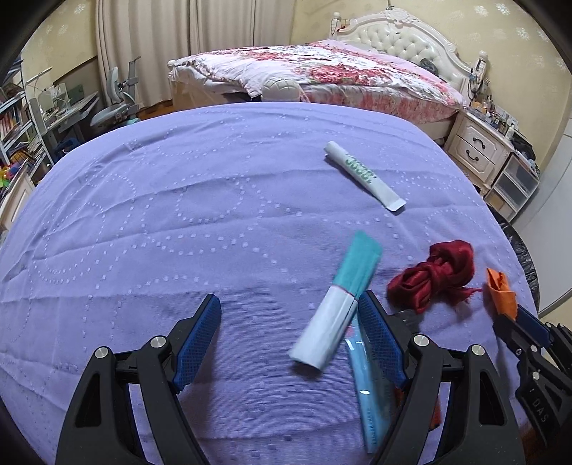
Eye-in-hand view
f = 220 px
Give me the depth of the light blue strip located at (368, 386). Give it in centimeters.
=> Around 9.1 cm.
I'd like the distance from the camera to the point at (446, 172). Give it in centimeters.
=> Around 22.0 cm.
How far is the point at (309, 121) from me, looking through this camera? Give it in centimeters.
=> Around 26.3 cm.
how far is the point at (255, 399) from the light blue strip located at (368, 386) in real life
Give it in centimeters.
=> Around 5.9 cm.
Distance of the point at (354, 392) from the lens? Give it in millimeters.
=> Around 92 mm.
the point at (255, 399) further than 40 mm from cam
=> Yep.
